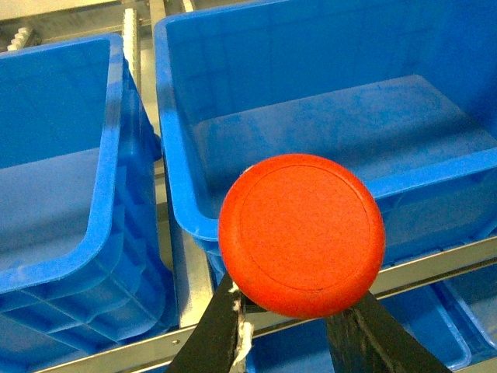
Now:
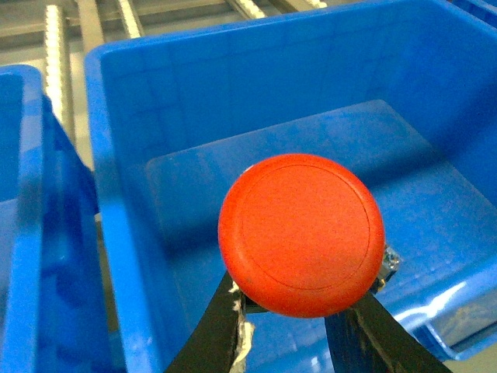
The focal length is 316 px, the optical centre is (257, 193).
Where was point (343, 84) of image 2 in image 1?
[378, 57]
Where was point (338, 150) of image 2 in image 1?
[370, 117]
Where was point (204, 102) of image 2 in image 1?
[248, 69]
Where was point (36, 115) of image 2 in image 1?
[118, 63]
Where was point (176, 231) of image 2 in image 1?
[219, 178]
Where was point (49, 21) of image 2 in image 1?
[126, 21]
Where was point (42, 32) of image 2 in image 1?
[120, 31]
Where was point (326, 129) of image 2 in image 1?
[362, 100]
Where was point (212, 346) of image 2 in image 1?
on the gripper
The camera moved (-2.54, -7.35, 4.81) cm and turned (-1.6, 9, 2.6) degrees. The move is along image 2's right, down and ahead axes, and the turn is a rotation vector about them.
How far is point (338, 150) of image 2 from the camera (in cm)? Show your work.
Match in image 1: (370, 117)
Lens distortion: small
With the camera's turn undone = (370, 117) rotated by (1.6, -9, -2.6) degrees = (314, 107)
Parallax in y = 107 - 150 = -43 px
Pixels from centre = 107 - 193 = -86 px
Depth = (focal length * move down - pixels from centre * move ahead) / parallax = (316 * (-7.35) - (-86) * 4.81) / (-43) = (-2322.6 - (-413.66)) / (-43) = -1908.94 / (-43) = 44.4 cm
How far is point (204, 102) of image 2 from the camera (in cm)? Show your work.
Match in image 1: (248, 69)
Lens distortion: small
With the camera's turn undone = (248, 69) rotated by (1.6, -9, -2.6) degrees = (191, 58)
Parallax in y = 58 - 102 = -44 px
Pixels from centre = 58 - 193 = -135 px
Depth = (focal length * move down - pixels from centre * move ahead) / parallax = (316 * (-7.35) - (-135) * 4.81) / (-44) = (-2322.6 - (-649.35)) / (-44) = -1673.25 / (-44) = 38.0 cm
